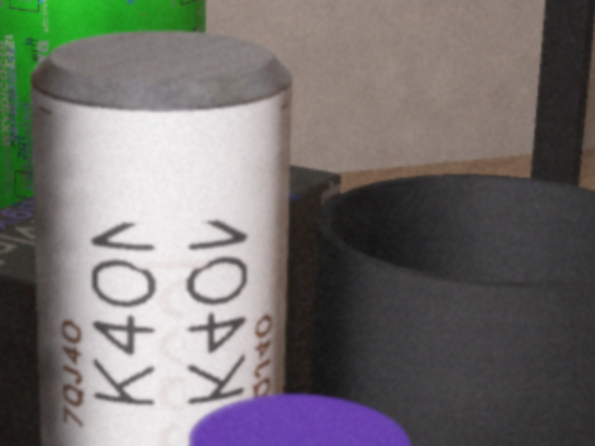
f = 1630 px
Prompt: The can at x=147, y=294 and the mug at x=520, y=364: distance?
Response: Approx. 0.10 metres.

Prompt: What distance separates the can at x=147, y=294 from the camera?
Response: Approx. 0.32 metres.

Prompt: How far into the scene is the spot at pixel x=171, y=437, counting from the camera?
Response: Approx. 0.33 metres.

